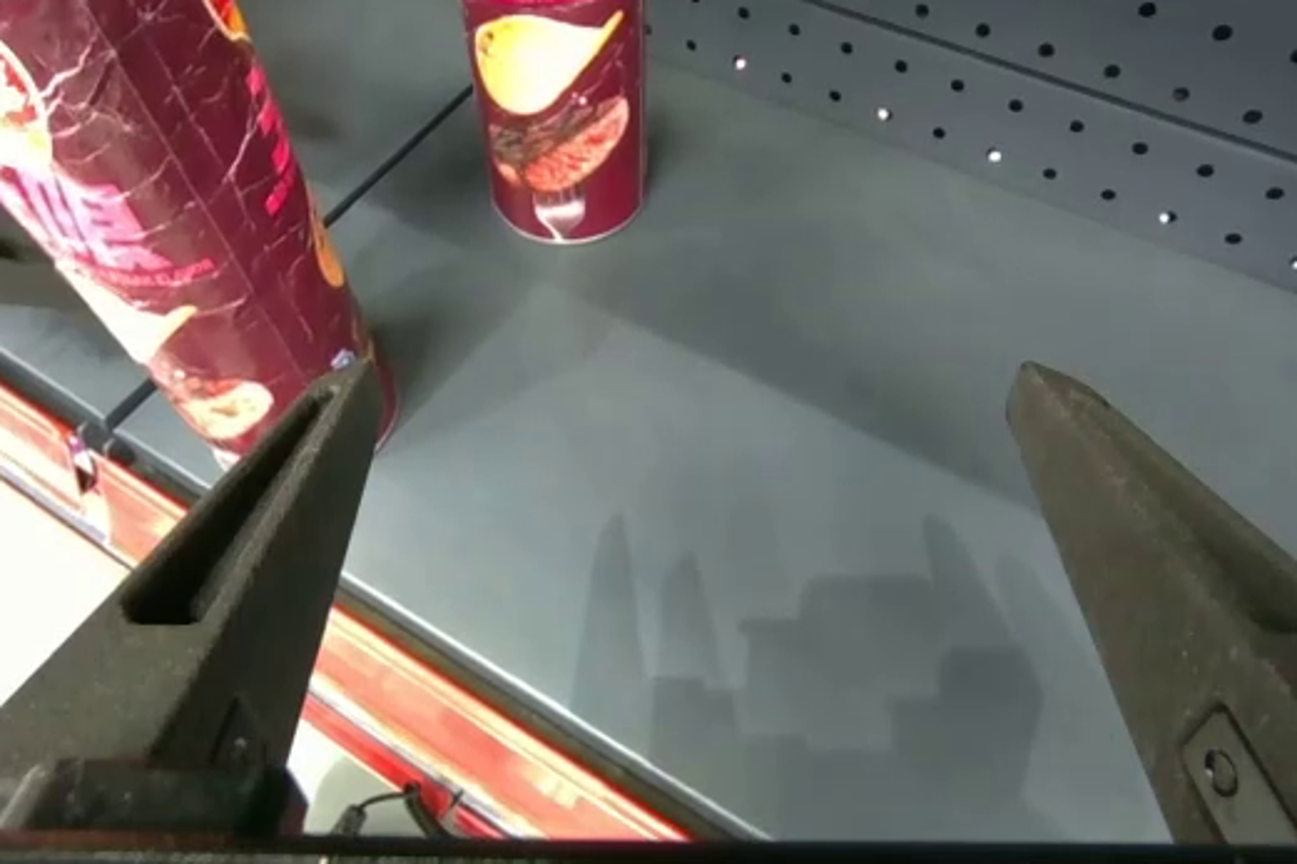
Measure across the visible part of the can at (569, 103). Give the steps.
Physical size ~ 5.8 cm
Endpoints: (482, 106), (643, 102)
Size in the image = sqrt((643 - 482)**2 + (106 - 102)**2) = 161 px
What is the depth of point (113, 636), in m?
0.08
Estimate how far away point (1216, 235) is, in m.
0.33
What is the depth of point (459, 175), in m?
0.36
